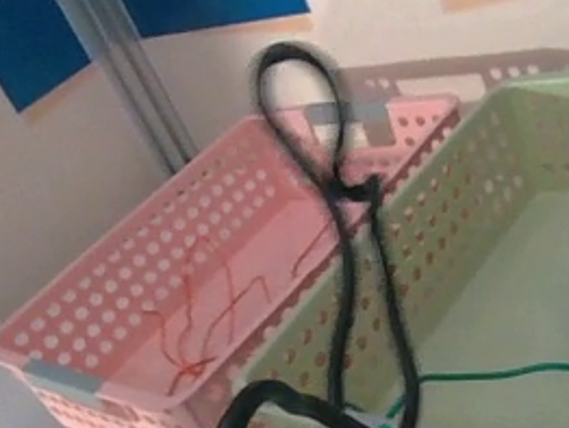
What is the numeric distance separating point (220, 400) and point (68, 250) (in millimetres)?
505

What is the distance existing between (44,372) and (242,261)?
0.713ft

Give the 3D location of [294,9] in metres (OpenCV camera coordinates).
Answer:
(0.009, -0.165, 0.719)

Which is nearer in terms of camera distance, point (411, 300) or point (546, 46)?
point (411, 300)

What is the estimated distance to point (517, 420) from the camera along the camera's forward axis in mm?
405

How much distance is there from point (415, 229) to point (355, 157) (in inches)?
6.64

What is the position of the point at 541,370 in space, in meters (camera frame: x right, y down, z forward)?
(0.132, 0.080, 0.427)

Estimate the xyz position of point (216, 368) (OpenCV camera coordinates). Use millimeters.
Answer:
(-33, 76, 414)

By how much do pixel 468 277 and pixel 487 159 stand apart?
0.076 meters

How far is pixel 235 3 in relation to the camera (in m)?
0.763

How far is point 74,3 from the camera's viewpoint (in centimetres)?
87.5

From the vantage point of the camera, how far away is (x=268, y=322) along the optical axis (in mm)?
435

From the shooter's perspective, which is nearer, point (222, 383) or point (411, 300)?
point (222, 383)

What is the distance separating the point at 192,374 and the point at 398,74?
11.44 inches

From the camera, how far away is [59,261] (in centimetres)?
88.1

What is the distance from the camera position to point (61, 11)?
2.871 ft

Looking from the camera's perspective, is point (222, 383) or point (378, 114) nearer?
point (222, 383)

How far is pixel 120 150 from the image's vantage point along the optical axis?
924 millimetres

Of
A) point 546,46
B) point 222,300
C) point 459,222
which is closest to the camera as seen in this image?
point 459,222

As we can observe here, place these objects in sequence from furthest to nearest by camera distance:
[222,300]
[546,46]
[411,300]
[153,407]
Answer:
[222,300] > [546,46] > [411,300] > [153,407]

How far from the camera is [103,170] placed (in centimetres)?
91.1

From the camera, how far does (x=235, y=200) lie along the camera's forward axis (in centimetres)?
68.1

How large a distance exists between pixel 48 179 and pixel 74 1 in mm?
176
